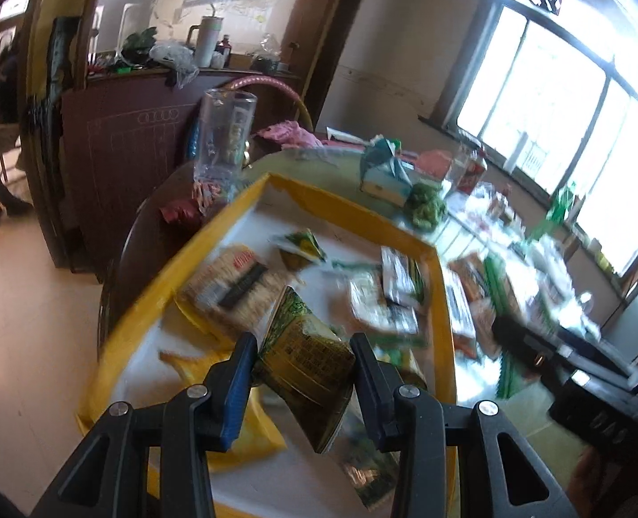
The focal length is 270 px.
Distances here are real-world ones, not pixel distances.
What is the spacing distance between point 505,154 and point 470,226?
4.220 ft

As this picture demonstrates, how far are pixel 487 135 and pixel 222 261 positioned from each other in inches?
72.17

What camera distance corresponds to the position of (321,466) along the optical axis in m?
0.137

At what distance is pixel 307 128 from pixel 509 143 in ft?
4.263

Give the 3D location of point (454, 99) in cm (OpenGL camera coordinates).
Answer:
(83.3, 97.0, -131.8)

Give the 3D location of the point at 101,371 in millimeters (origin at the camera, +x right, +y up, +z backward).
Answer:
(-115, -59, -102)

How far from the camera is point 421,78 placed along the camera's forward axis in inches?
54.02

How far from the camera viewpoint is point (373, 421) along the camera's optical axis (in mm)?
71

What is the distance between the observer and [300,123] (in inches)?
60.04

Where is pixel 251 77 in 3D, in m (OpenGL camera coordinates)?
(-0.307, 0.874, -1.077)

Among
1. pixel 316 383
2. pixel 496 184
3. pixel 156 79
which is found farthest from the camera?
pixel 496 184

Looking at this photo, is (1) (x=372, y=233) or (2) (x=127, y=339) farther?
(1) (x=372, y=233)

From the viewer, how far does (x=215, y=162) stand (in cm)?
36.7

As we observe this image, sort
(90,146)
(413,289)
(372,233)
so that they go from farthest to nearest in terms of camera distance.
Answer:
(90,146), (372,233), (413,289)

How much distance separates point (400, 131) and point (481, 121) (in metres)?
0.561

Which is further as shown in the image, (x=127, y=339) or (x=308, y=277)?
(x=308, y=277)

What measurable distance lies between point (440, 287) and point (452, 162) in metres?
0.670

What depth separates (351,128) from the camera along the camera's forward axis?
179.1cm

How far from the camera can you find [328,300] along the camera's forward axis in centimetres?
24.9

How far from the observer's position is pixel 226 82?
1.019 m

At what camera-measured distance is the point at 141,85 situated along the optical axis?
2.358 ft

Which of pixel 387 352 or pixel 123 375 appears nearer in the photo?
pixel 123 375

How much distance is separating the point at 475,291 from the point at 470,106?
166.0cm
